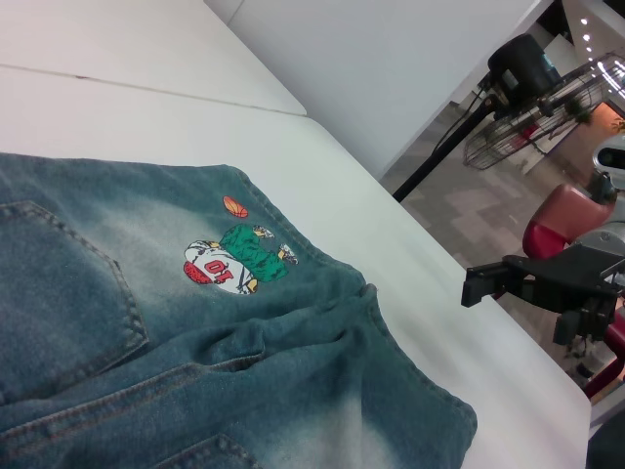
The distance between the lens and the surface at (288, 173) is 707 mm.
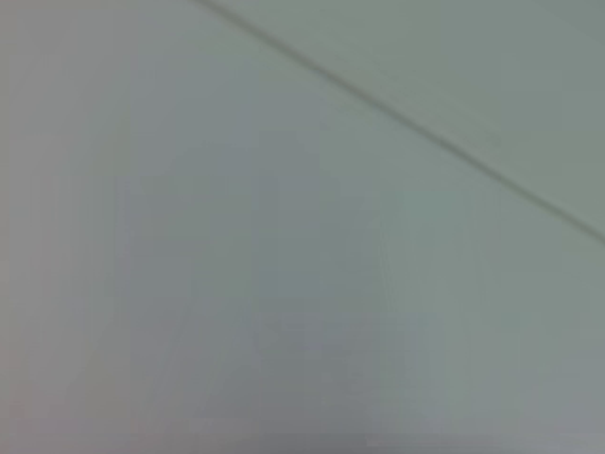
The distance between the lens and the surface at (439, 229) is 364 mm.
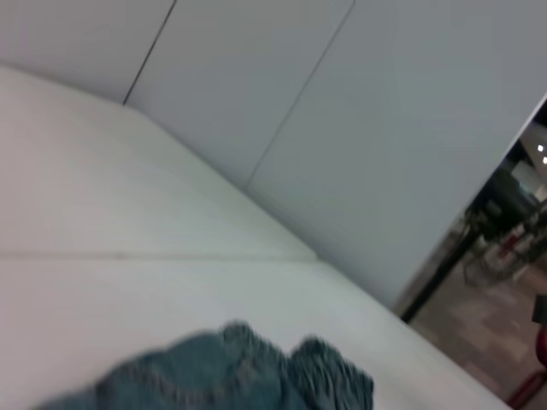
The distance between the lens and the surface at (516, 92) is 855 mm.
